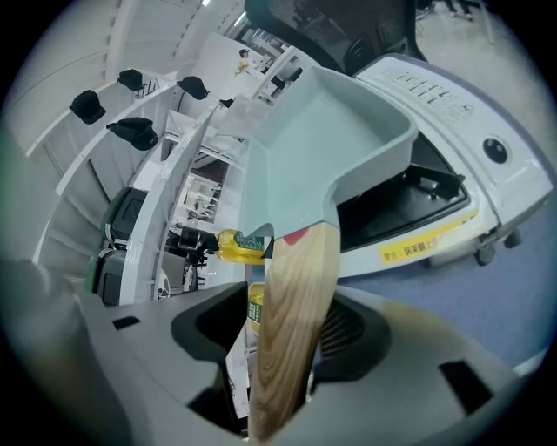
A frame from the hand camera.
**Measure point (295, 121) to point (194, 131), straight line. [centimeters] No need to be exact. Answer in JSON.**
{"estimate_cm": 72}

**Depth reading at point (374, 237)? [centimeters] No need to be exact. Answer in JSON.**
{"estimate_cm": 9}

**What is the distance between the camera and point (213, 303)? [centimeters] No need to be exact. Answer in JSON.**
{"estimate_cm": 6}

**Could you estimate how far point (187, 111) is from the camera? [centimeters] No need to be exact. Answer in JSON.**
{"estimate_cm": 258}

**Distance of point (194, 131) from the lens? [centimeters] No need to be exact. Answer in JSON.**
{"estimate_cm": 57}

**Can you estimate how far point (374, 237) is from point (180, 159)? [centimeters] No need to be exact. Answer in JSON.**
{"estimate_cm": 77}

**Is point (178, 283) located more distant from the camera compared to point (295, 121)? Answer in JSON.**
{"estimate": true}

